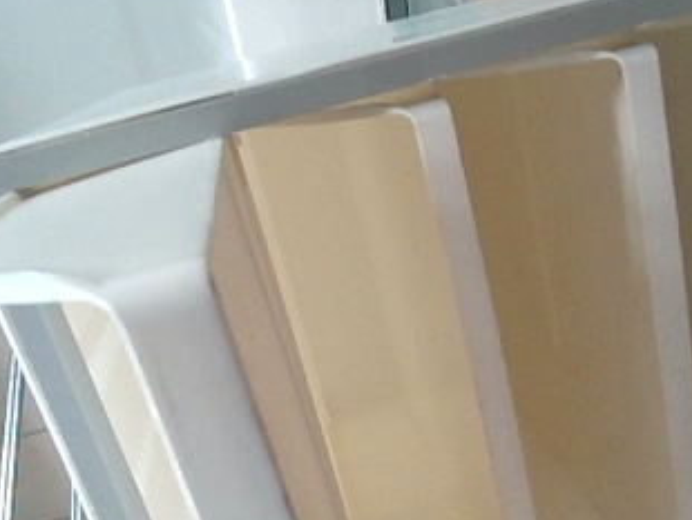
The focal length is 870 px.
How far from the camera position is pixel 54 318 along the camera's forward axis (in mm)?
264

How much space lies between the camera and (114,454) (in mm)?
280

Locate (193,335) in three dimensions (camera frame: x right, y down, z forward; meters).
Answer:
(-0.019, 0.010, 0.109)

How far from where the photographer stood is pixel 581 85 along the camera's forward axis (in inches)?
11.34

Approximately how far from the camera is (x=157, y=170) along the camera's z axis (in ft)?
0.70

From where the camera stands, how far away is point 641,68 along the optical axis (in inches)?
10.40

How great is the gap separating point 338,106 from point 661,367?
0.480 feet

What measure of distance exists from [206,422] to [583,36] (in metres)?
0.19

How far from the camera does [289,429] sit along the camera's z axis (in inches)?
5.47

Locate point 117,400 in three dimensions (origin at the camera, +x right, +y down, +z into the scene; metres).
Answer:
(-0.077, 0.048, 0.293)

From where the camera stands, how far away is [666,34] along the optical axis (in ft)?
0.97

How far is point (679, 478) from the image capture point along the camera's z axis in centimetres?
30.8

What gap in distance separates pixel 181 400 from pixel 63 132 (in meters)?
0.16

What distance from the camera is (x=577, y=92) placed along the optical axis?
0.958 feet

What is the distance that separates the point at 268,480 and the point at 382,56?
16.4cm

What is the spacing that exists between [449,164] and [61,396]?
0.14 metres

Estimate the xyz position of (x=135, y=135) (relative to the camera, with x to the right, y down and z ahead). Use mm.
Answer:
(-58, -34, 249)
